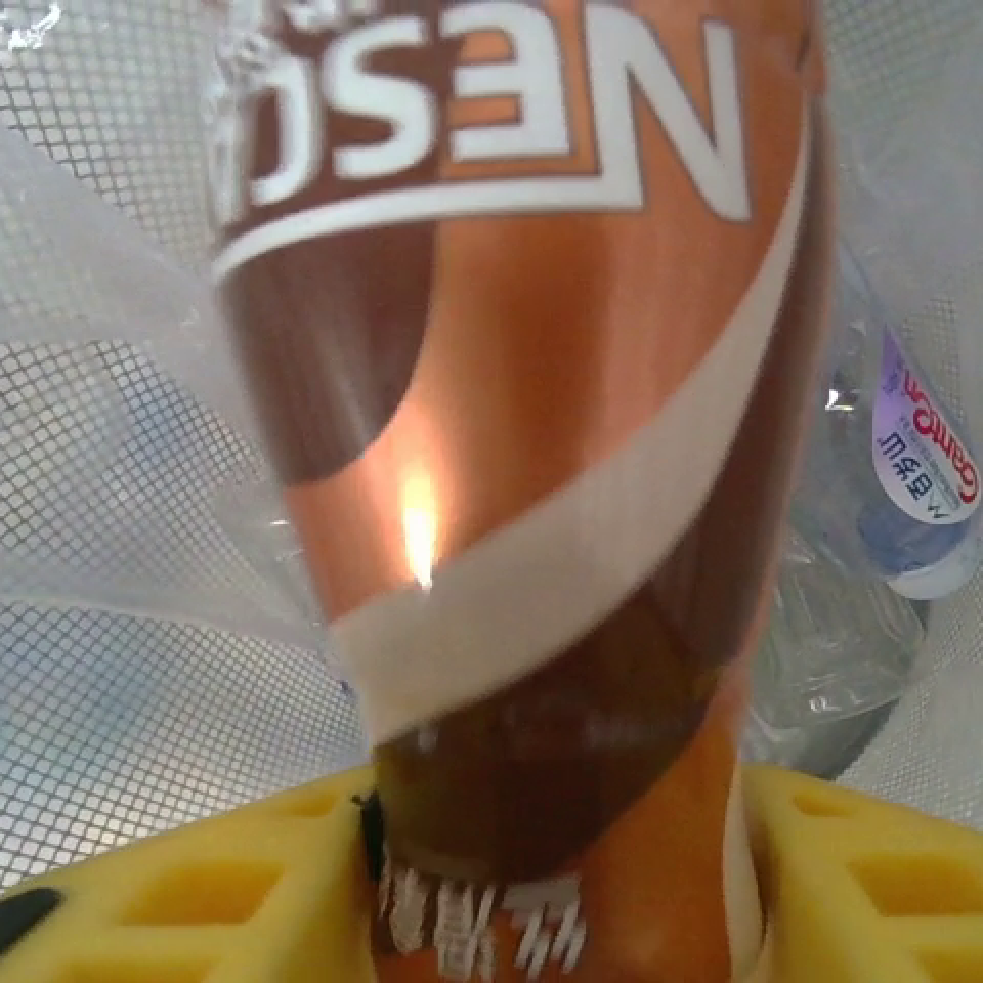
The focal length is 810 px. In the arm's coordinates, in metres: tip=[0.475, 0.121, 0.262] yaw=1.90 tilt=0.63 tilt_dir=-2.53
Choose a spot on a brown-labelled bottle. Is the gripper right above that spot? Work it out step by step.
Brown-labelled bottle: at (523, 261)
Going straight down, the gripper lands at: (566, 804)
Offset right in the image ≈ 0.005 m (measured parallel to the ground, though from here the point appears left of the landing spot)
Offset up in the image ≈ 0.047 m
Image right, in the arm's axes = (cos(yaw), sin(yaw)) = (cos(1.90), sin(1.90)) = (-0.323, 0.946)
Image up, in the arm's axes = (-sin(yaw), cos(yaw)) = (-0.946, -0.323)
Move = offset right · image right + offset up · image up = 0.005 · (-0.323, 0.946) + 0.047 · (-0.946, -0.323) = (-0.046, -0.010) m
Goal = tip + move = (0.475, 0.121) + (-0.046, -0.010) = (0.429, 0.111) m
Length of the move = √((-0.046)² + (-0.010)²) = 0.047 m
Lined up (within 0.02 m)? 0.047 ≥ 0.02, so no
